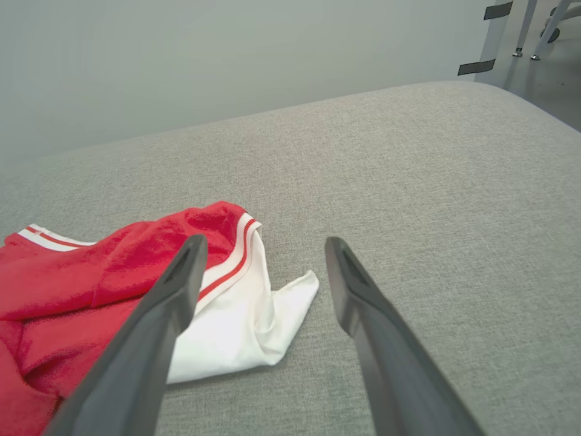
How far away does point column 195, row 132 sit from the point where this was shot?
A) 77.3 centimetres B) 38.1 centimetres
B) 38.1 centimetres
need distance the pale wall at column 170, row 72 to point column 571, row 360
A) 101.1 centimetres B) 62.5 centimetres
B) 62.5 centimetres
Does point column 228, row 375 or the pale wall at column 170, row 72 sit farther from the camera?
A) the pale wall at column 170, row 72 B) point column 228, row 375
A) the pale wall at column 170, row 72
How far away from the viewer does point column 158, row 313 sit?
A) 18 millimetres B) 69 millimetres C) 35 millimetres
B) 69 millimetres
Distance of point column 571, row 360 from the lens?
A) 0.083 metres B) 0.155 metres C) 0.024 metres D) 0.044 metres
B) 0.155 metres
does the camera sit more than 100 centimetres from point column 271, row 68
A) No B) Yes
A) No
